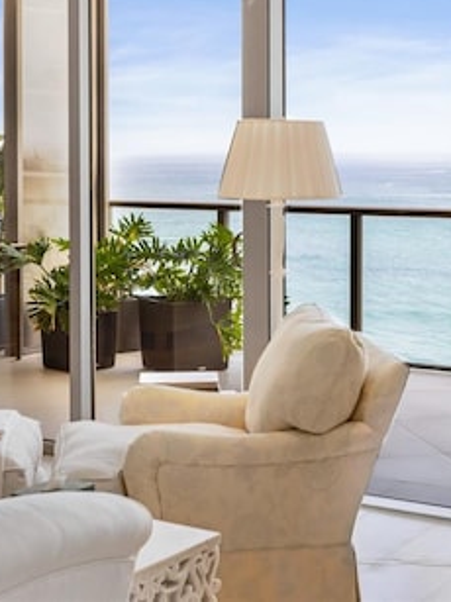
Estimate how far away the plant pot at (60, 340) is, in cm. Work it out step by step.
Edges: (40, 340), (117, 340)
Physical size ~ 34.6 cm
Apparent size = 117 - 40 = 77 px
Focal length ~ 1150 px
Distance from the camera = focal length * physical size / apparent size = 1150 * 34.6 / 77 = 516.8 cm
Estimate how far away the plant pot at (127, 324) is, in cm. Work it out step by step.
Edges: (128, 297), (128, 352)
Physical size ~ 24.3 cm
Apparent size = 352 - 297 = 55 px
Distance from the camera = focal length * physical size / apparent size = 1150 * 24.3 / 55 = 508.1 cm
